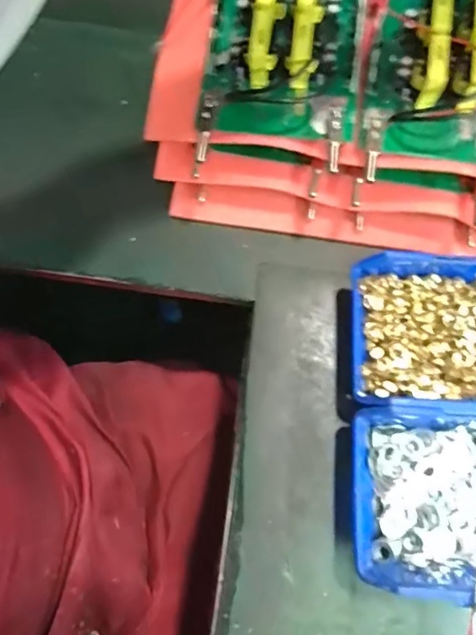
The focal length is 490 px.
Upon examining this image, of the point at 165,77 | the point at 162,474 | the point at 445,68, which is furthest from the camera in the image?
the point at 162,474

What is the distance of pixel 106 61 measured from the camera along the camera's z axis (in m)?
0.527

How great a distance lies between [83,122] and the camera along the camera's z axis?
50.0cm

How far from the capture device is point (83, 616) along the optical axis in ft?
1.574

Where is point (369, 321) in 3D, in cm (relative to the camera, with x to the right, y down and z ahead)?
(10.8, 0.2, 39.5)

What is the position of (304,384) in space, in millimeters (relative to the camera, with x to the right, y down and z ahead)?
(58, 55, 418)

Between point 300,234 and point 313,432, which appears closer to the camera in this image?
point 313,432

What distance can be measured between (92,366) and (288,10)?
0.447 meters

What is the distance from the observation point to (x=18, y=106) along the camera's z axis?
50.1cm

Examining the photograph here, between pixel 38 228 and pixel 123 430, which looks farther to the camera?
pixel 123 430

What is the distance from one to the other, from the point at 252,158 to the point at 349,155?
8.6cm

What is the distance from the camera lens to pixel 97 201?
0.467 meters

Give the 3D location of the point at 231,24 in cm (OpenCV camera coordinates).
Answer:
(-0.5, -25.3, 41.0)

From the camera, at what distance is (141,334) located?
1.024 metres

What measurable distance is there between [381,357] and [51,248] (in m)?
0.312

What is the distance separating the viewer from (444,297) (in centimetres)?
40.0

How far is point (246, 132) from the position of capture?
39.4 centimetres

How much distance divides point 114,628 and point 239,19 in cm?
60.0

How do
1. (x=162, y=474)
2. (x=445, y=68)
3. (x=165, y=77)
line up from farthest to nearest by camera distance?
(x=162, y=474), (x=165, y=77), (x=445, y=68)

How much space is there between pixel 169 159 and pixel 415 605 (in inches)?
16.21

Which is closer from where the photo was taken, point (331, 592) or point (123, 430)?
point (331, 592)

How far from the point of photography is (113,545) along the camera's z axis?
0.546 metres

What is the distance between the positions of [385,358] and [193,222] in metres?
0.214
